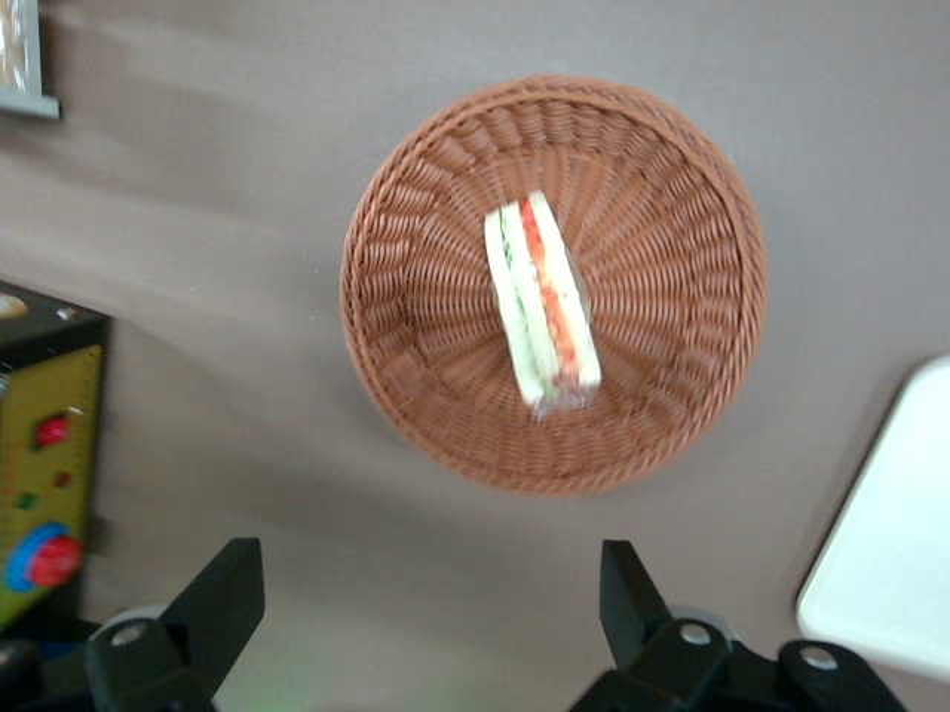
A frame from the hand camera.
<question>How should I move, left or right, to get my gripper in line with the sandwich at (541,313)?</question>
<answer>Right.</answer>
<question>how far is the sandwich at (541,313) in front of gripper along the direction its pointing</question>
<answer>About 20.4 cm.</answer>
